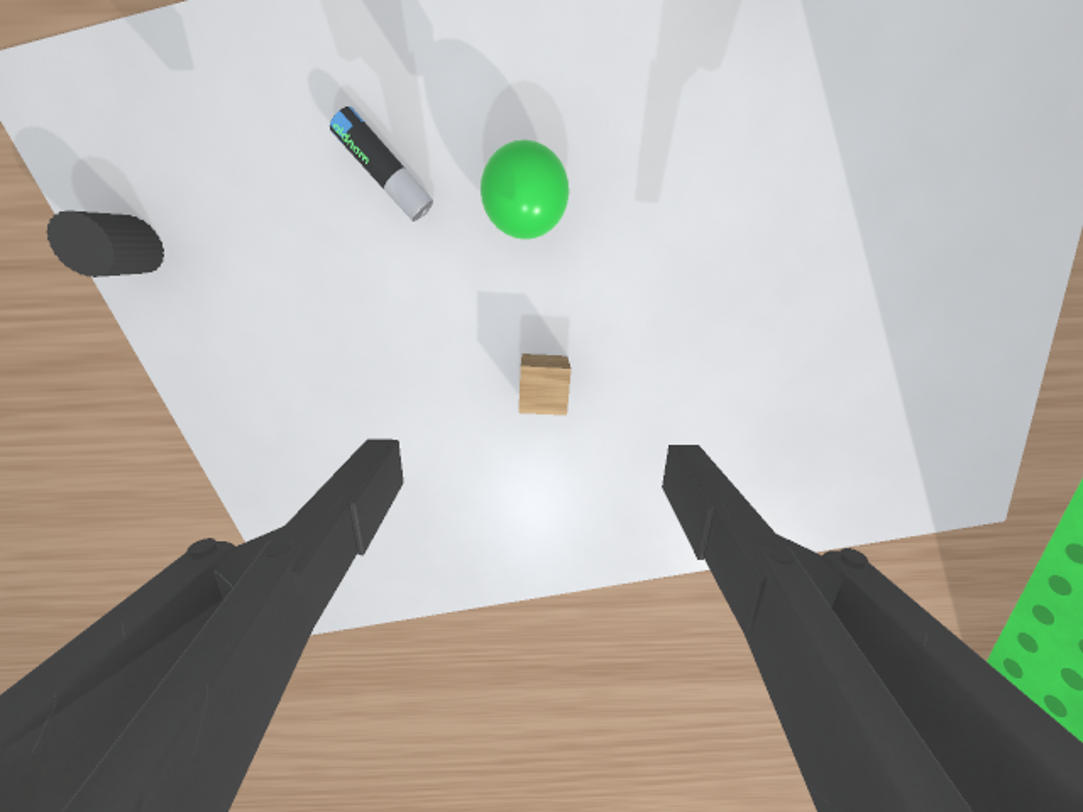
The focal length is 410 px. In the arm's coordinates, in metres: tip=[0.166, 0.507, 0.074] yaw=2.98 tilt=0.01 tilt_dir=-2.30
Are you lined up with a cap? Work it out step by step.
Cap: at (104, 244)
Spot straight below the gripper: (534, 386)
Error right in the picture ≈ -0.194 m
Error up in the picture ≈ 0.065 m
Picture right, in the arm's axes = (cos(yaw), sin(yaw)) = (cos(2.98), sin(2.98)) = (-0.987, 0.161)
Picture up, in the arm's axes = (-sin(yaw), cos(yaw)) = (-0.161, -0.987)
Move = error right * picture right + error up * picture up = -0.194 * (-0.987, 0.161) + 0.065 * (-0.161, -0.987) = (0.181, -0.095) m
Goal = tip + move = (0.166, 0.507) + (0.181, -0.095) = (0.347, 0.412) m
Length of the move = sqrt(0.181^2 + (-0.095)^2) = 0.204 m
Lined up (within 0.02 m)? 0.204 >= 0.02, so no
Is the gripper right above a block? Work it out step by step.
Block: at (544, 384)
Spot straight below the gripper: (534, 386)
Error right in the picture ≈ 0.005 m
Error up in the picture ≈ 0.001 m
Picture right, in the arm's axes = (cos(yaw), sin(yaw)) = (cos(2.98), sin(2.98)) = (-0.987, 0.161)
Picture up, in the arm's axes = (-sin(yaw), cos(yaw)) = (-0.161, -0.987)
Move = error right * picture right + error up * picture up = 0.005 * (-0.987, 0.161) + 0.001 * (-0.161, -0.987) = (-0.005, 0.000) m
Goal = tip + move = (0.166, 0.507) + (-0.005, 0.000) = (0.161, 0.507) m
Length of the move = sqrt((-0.005)^2 + 0.000^2) = 0.005 m
Lined up (within 0.02 m)? 0.005 < 0.02, so yes
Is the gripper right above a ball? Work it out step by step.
Ball: at (525, 188)
Spot straight below the gripper: (534, 386)
Error right in the picture ≈ -0.005 m
Error up in the picture ≈ 0.089 m
Picture right, in the arm's axes = (cos(yaw), sin(yaw)) = (cos(2.98), sin(2.98)) = (-0.987, 0.161)
Picture up, in the arm's axes = (-sin(yaw), cos(yaw)) = (-0.161, -0.987)
Move = error right * picture right + error up * picture up = -0.005 * (-0.987, 0.161) + 0.089 * (-0.161, -0.987) = (-0.009, -0.089) m
Goal = tip + move = (0.166, 0.507) + (-0.009, -0.089) = (0.157, 0.418) m
Length of the move = sqrt((-0.009)^2 + (-0.089)^2) = 0.089 m
Lined up (within 0.02 m)? 0.089 >= 0.02, so no
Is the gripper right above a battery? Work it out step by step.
Battery: at (379, 163)
Spot straight below the gripper: (534, 386)
Error right in the picture ≈ -0.071 m
Error up in the picture ≈ 0.101 m
Picture right, in the arm's axes = (cos(yaw), sin(yaw)) = (cos(2.98), sin(2.98)) = (-0.987, 0.161)
Picture up, in the arm's axes = (-sin(yaw), cos(yaw)) = (-0.161, -0.987)
Move = error right * picture right + error up * picture up = -0.071 * (-0.987, 0.161) + 0.101 * (-0.161, -0.987) = (0.054, -0.111) m
Goal = tip + move = (0.166, 0.507) + (0.054, -0.111) = (0.220, 0.396) m
Length of the move = sqrt(0.054^2 + (-0.111)^2) = 0.123 m
Lined up (within 0.02 m)? 0.123 >= 0.02, so no
